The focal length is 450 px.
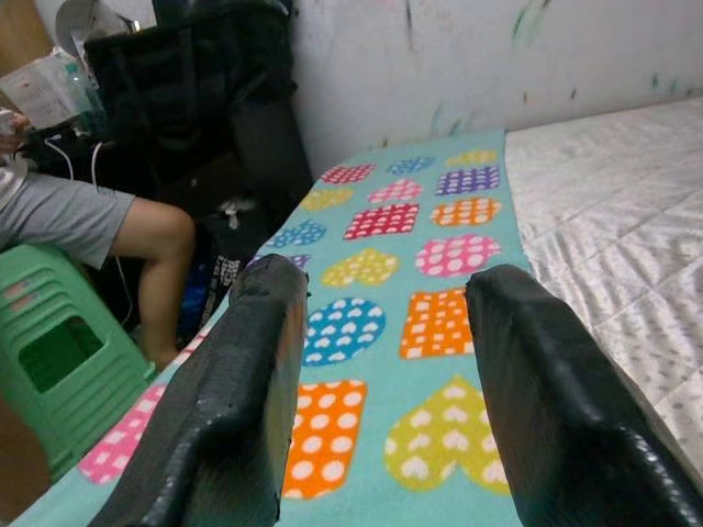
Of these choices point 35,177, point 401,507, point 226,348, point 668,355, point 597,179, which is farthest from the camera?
point 35,177

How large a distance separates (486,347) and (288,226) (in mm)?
856

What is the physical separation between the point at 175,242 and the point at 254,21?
533mm

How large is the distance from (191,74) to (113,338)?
622 millimetres

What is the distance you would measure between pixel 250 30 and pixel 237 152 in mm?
274

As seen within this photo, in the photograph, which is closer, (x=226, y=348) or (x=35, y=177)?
(x=226, y=348)

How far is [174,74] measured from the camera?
3.329 feet

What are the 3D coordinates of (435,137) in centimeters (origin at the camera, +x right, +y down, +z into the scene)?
(24.4, -35.8, 131.2)

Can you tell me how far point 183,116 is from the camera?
1054 mm

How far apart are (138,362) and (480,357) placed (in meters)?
1.115

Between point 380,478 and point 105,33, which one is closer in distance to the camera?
point 380,478

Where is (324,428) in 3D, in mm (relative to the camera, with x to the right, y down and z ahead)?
(-26, 156, 412)

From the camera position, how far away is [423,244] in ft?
2.346

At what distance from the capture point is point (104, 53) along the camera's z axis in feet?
3.373

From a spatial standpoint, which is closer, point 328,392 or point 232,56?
point 328,392

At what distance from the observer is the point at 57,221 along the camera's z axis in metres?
0.916

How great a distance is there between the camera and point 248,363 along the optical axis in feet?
0.204

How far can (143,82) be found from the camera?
1048mm

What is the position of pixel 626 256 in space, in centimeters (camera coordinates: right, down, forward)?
(33.9, -0.4, 55.2)

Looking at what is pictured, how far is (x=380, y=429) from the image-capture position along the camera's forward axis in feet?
1.292

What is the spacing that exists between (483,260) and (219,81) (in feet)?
2.401

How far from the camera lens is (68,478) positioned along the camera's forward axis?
0.432 metres

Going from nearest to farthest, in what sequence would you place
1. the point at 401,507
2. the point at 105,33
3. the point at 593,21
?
the point at 401,507 → the point at 593,21 → the point at 105,33
